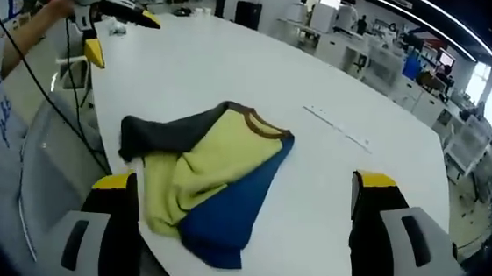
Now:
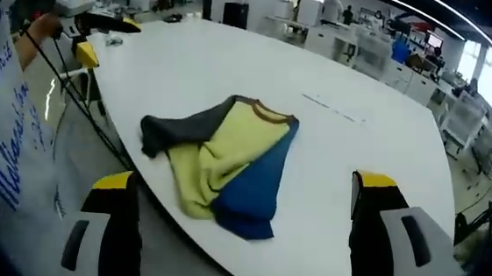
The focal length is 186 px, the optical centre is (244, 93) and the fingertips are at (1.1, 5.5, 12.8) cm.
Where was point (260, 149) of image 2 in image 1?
[244, 167]
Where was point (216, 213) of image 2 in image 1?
[182, 234]
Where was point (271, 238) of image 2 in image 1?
[239, 269]
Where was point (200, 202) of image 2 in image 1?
[166, 221]
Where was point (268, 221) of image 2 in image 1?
[239, 250]
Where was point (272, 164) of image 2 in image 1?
[255, 186]
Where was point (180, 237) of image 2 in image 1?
[146, 253]
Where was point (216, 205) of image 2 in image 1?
[183, 226]
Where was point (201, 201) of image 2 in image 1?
[167, 220]
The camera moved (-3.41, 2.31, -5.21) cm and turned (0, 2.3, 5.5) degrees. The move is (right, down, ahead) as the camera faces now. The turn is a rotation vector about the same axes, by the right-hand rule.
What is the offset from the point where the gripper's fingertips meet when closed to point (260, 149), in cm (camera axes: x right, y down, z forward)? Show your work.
Same point in image 1: (244, 167)
Lens distortion: too large to triangulate
Depth by eye ≈ 37.0 cm
Right of the camera ≈ 3.2 cm
Down from the camera ≈ 11.6 cm
From the fingertips = (right, down, depth) - fingertips = (3.2, 11.6, 37.0) - (1.1, 5.5, 12.8) = (2.1, 6.1, 24.2) cm
Would the fingertips close on that exact spot? no
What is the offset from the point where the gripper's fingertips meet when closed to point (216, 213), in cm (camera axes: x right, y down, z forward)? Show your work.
Same point in image 1: (182, 234)
Lens distortion: too large to triangulate
Depth by eye ≈ 25.8 cm
Right of the camera ≈ -4.7 cm
Down from the camera ≈ 19.9 cm
From the fingertips = (right, down, depth) - fingertips = (-4.7, 19.9, 25.8) - (1.1, 5.5, 12.8) = (-5.8, 14.4, 13.0) cm
Would the fingertips close on that exact spot? no
